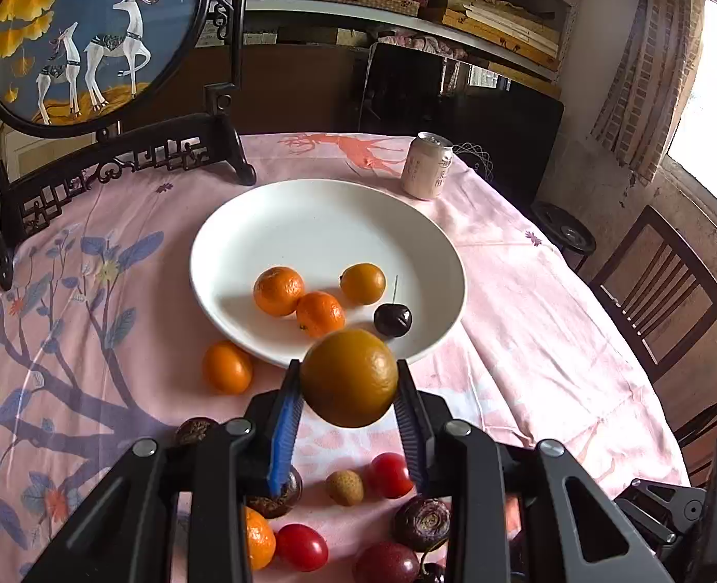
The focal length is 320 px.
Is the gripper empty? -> No, it is holding a round orange fruit.
From the camera, how far is point [499, 246]? A rough figure will do. Tell me briefly. -> Close to 39 centimeters.
Estimate, in the real 3D scene, the distance from point [250, 378] to the white plate located at [429, 247]. A rough figure will do. Tell me briefly. -> That's roughly 23 centimeters.
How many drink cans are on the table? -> One
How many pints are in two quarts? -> Four pints
Which is the far one, the white plate located at [429, 247] or the large orange located at [349, 377]? Tell me briefly. -> That would be the white plate.
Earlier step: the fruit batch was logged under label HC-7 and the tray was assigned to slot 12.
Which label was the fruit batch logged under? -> HC-7
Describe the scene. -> A black gripper holds a round orange fruit over a table covered with a pink patterned cloth. A white plate with some fruit sits on the table, with more fruit and a drink can around it. A wooden chair and a curtained window are on the right.
